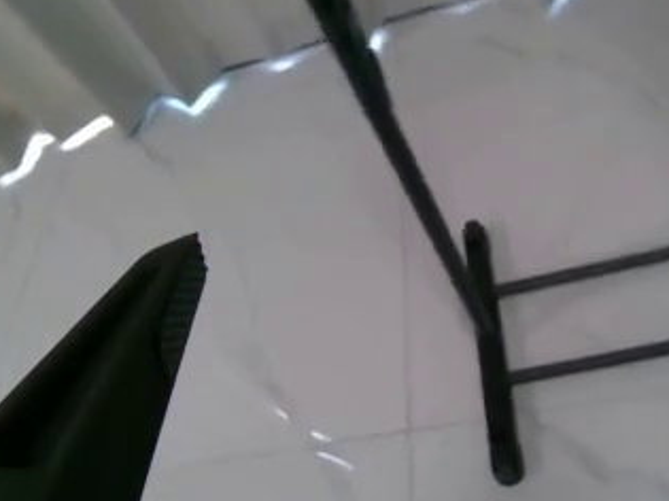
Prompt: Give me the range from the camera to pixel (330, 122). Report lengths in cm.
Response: It's roughly 134.9 centimeters from the lens.

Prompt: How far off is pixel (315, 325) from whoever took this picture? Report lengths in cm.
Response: I'd say 109.2 centimeters.

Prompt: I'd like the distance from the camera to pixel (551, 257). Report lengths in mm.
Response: I'd estimate 998 millimeters.

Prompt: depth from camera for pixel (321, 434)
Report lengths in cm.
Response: About 97.9 centimeters from the camera.

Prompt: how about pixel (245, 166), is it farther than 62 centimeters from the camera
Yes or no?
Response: yes

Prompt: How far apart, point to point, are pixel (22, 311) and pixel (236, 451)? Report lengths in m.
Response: Approximately 0.590 meters.

